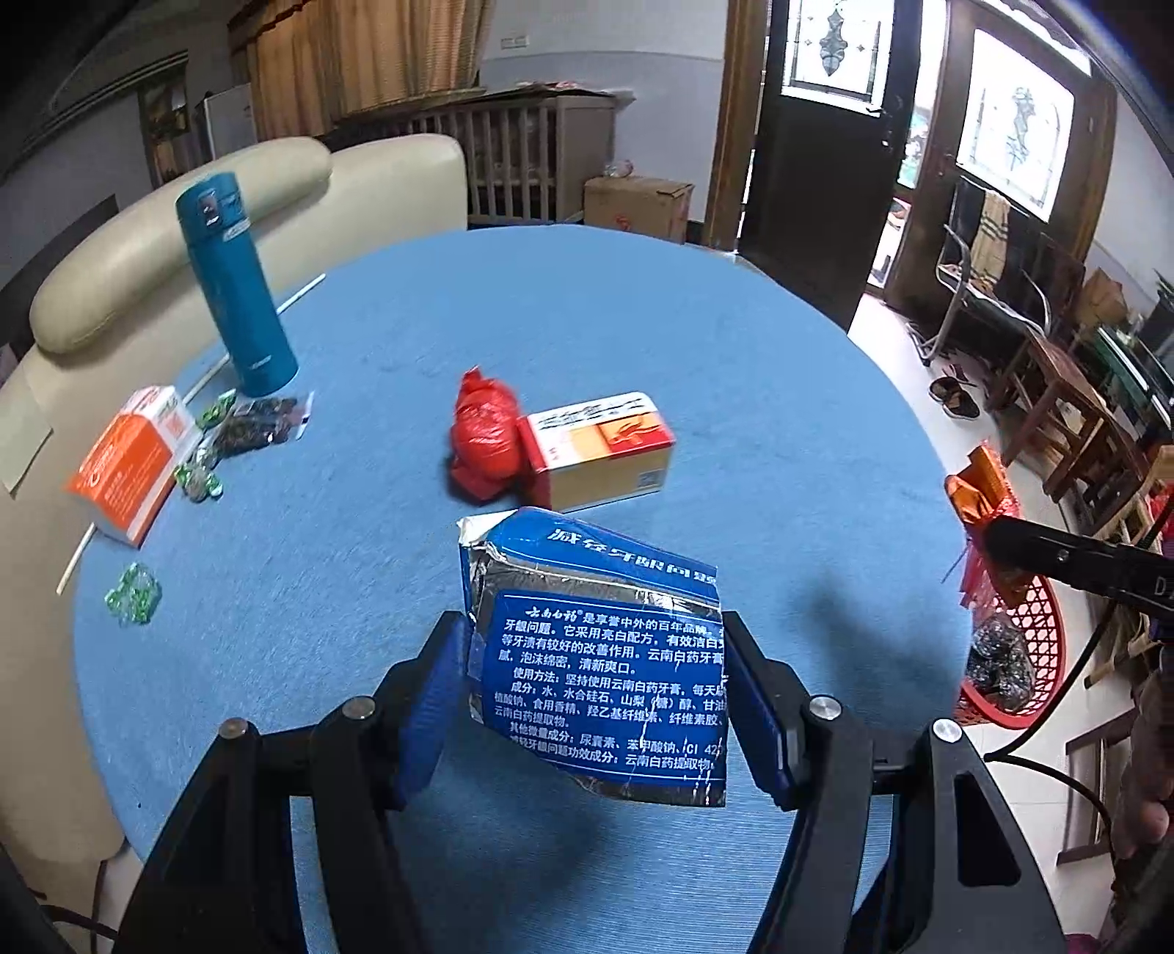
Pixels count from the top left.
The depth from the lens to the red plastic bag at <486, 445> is 9.9 in.
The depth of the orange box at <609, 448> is 9.7 in.
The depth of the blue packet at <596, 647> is 4.2 in.
